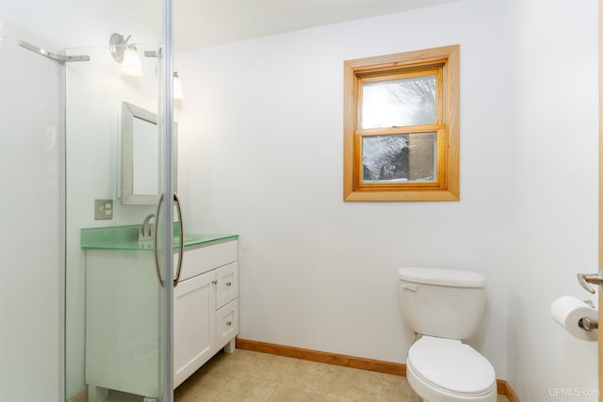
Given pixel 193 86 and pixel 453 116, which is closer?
pixel 453 116

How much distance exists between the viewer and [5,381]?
3.03 ft

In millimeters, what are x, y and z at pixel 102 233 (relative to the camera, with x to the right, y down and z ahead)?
(-894, 144, 1232)

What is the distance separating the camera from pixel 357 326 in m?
1.88

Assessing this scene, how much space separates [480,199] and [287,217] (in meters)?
1.24

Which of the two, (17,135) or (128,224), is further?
(128,224)

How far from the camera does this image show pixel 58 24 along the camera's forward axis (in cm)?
110

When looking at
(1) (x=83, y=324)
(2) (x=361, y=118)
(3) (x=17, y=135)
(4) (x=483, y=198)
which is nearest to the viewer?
(3) (x=17, y=135)

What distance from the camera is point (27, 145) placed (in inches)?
38.3

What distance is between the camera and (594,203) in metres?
0.91

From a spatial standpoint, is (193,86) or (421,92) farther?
(193,86)

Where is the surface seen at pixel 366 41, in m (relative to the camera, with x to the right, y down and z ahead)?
(0.44, -1.09, 1.88)

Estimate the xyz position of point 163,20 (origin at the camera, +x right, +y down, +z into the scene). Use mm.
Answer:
(-576, -755, 1146)

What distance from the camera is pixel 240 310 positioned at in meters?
2.14

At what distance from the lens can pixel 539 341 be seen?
1.26 meters

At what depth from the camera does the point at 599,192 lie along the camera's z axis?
732 millimetres

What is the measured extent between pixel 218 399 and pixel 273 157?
1.57 metres

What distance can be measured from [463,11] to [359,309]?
200 cm

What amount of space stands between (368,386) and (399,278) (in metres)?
0.70

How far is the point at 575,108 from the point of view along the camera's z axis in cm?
100

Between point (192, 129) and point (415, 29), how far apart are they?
178 centimetres

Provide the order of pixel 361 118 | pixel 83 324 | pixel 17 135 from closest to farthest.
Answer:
1. pixel 17 135
2. pixel 83 324
3. pixel 361 118

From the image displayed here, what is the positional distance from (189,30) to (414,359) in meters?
2.52
